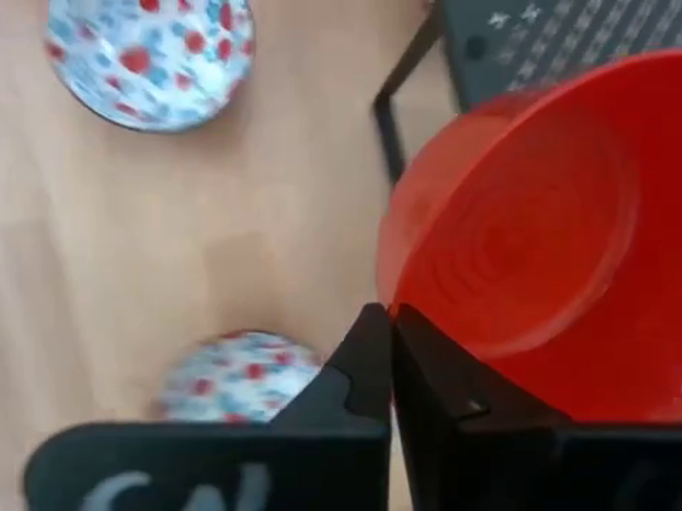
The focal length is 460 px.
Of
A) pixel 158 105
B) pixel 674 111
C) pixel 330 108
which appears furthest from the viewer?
pixel 330 108

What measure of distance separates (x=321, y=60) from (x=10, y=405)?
333 mm

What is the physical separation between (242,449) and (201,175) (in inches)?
12.70

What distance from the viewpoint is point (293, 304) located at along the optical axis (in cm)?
34.3

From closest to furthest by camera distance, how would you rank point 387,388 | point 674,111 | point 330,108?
point 387,388 → point 674,111 → point 330,108

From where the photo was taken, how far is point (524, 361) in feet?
0.503

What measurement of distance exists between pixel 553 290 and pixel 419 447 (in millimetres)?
100

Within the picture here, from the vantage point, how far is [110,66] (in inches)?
12.01

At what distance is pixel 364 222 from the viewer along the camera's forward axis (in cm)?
35.0

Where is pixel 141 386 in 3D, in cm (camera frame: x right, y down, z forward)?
(-14.4, 9.5, 32.9)

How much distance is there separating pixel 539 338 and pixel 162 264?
26.3 cm

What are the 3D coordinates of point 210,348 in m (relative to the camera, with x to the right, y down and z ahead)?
(-0.081, 0.058, 0.287)

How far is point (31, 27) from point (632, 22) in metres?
0.370

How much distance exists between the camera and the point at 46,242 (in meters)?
0.319

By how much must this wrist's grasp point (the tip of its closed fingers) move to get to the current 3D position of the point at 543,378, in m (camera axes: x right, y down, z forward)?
(0.055, 0.022, 0.040)

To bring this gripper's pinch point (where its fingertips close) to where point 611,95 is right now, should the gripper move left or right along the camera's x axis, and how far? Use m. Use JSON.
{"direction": "right", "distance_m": 0.061}

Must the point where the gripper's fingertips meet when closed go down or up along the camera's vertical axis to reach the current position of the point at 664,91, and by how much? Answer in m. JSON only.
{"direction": "up", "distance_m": 0.060}

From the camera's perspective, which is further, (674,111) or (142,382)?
(142,382)

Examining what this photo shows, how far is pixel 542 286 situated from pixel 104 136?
0.305m

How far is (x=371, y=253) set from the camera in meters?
0.351

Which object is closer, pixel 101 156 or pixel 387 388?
pixel 387 388

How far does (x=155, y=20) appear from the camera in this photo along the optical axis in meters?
0.314

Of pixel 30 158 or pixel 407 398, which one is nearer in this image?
pixel 407 398

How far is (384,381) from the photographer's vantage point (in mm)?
68

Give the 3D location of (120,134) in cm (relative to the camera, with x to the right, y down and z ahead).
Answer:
(-15.7, -8.6, 32.5)

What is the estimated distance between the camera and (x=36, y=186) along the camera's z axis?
1.041 feet

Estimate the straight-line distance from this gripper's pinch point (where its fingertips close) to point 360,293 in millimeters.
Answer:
241
